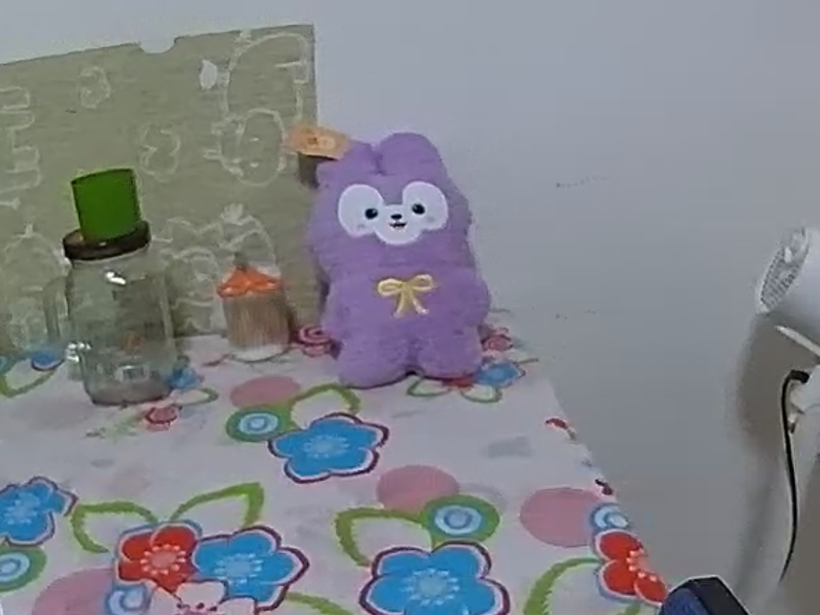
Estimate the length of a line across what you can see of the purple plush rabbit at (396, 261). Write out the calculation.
Real span ≈ 12.3 cm
Endpoints: (324, 274), (471, 249)
Apparent span = sqrt((471 - 324)^2 + (274 - 249)^2) = 149 px
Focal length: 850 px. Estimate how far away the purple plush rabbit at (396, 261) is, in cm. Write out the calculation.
Distance = focal length * real span / apparent span = 850 * 12.3 / 149 = 70.2 cm
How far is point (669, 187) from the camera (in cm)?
77.8
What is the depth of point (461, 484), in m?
0.540
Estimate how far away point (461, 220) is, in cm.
70.1
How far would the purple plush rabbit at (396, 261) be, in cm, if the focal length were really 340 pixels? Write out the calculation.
Distance = focal length * real span / apparent span = 340 * 12.3 / 149 = 28.1 cm
